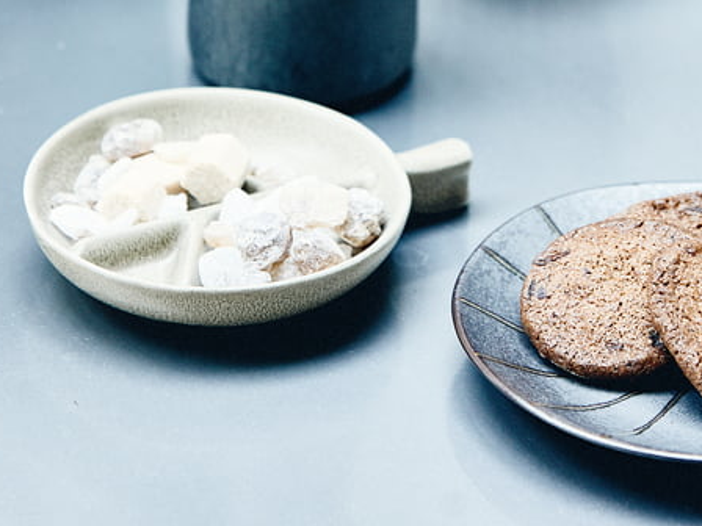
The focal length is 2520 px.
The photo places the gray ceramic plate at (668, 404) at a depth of 0.758 meters.
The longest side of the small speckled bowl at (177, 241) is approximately 0.145 meters.
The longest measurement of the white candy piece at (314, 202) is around 0.024 meters.
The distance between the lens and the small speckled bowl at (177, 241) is 0.811 meters.
